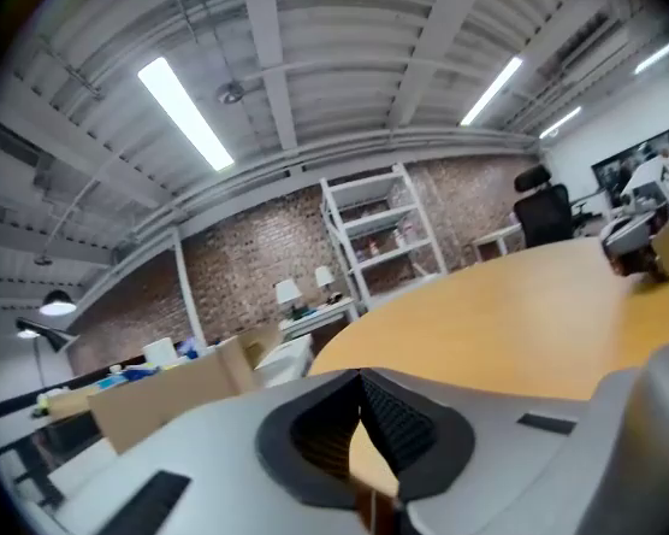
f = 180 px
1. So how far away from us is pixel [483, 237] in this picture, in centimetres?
Around 250.8cm
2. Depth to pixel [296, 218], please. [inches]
Around 95.7in
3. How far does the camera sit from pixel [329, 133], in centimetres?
Around 228.9cm
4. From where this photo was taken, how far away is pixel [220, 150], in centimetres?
Around 133.3cm
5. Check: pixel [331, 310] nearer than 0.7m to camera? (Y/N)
N
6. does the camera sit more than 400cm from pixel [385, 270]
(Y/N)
N
